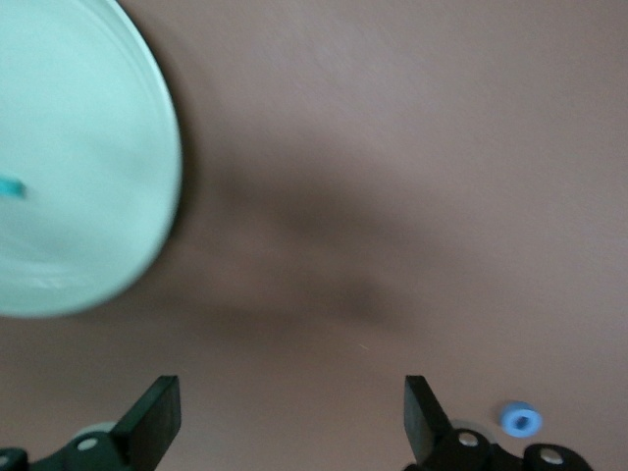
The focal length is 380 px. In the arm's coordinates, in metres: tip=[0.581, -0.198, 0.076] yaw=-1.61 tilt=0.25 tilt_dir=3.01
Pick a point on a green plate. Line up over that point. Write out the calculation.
Green plate: at (78, 158)
Where the gripper would land: (303, 293)
Error right in the picture: about -0.125 m
Error up in the picture: about 0.089 m
Picture right, in the arm's axes = (cos(yaw), sin(yaw)) = (cos(-1.61), sin(-1.61)) = (-0.039, -0.999)
Picture up, in the arm's axes = (-sin(yaw), cos(yaw)) = (0.999, -0.039)
Move = error right * picture right + error up * picture up = -0.125 * (-0.039, -0.999) + 0.089 * (0.999, -0.039) = (0.094, 0.121) m
New position = tip + move = (0.581, -0.198) + (0.094, 0.121) = (0.675, -0.077) m
Distance to move = sqrt(0.094^2 + 0.121^2) = 0.153 m
Lined up before moving (within 0.02 m)? 0.153 >= 0.02, so no
